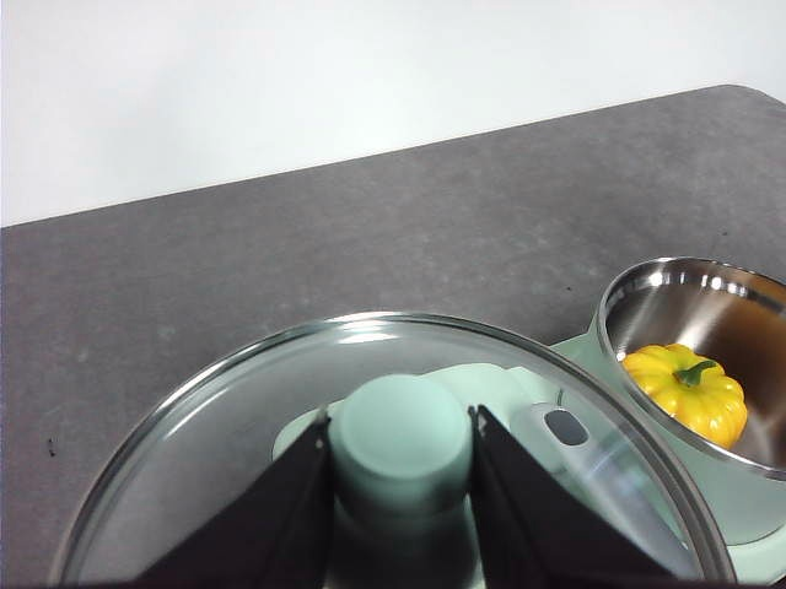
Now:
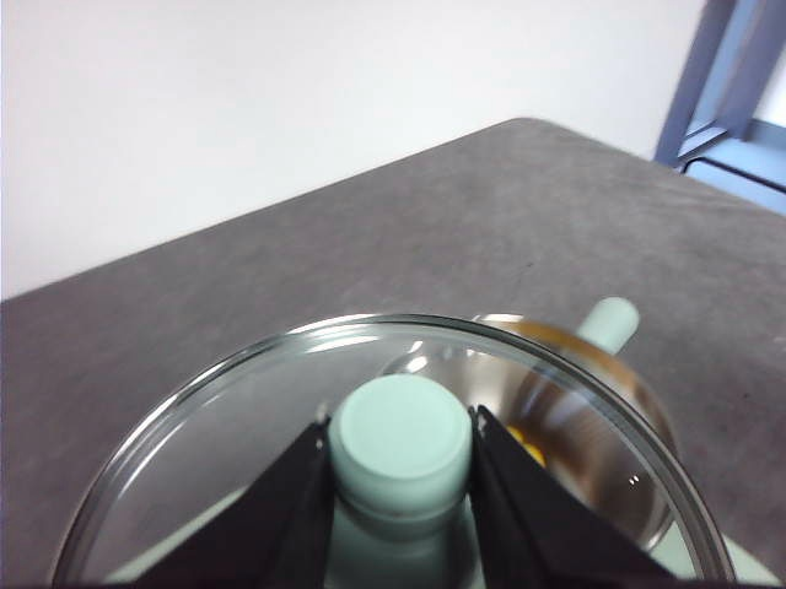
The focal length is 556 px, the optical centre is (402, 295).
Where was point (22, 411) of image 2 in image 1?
[272, 269]
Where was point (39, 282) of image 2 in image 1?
[282, 169]
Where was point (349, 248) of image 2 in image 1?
[545, 186]
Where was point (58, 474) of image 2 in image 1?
[301, 322]
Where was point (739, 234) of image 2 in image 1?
out of view
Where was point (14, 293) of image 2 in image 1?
[261, 174]
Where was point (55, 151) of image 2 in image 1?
[322, 55]
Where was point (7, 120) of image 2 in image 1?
[294, 22]
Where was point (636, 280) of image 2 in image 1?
out of view
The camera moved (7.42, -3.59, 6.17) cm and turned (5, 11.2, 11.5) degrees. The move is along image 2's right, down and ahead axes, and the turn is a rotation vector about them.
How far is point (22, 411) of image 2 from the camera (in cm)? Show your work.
Match in image 1: (272, 269)
Lens distortion: small
Corrected for the turn = (272, 269) rotated by (-5, -11.2, -11.5) degrees = (153, 357)
Shift in x = 153 - 22 = 131 px
Pixels from centre = 153 - 402 = -249 px
Depth = (focal length * move right - pixels from centre * move ahead) / shift = (556 * 7.42 - (-249) * 6.17) / 131 = (4125.52 - (-1536.33)) / 131 = 5661.85 / 131 = 43.2 cm
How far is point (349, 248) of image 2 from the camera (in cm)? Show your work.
Match in image 1: (545, 186)
Lens distortion: small
Corrected for the turn = (545, 186) rotated by (-5, -11.2, -11.5) degrees = (414, 223)
Shift in x = 414 - 349 = 65 px
Pixels from centre = 414 - 402 = 12 px
Depth = (focal length * move right - pixels from centre * move ahead) / shift = (556 * 7.42 - 12 * 6.17) / 65 = (4125.52 - 74.04) / 65 = 4051.48 / 65 = 62.3 cm
